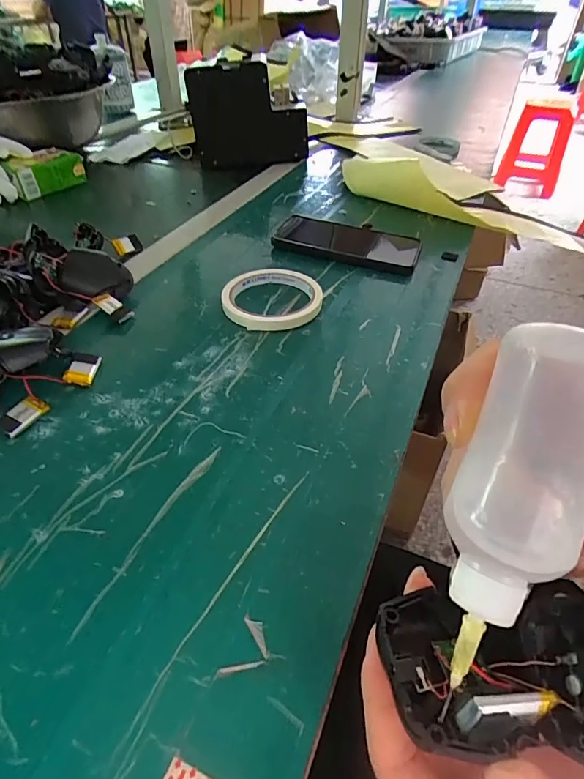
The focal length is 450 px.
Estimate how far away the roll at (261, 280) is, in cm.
43.1
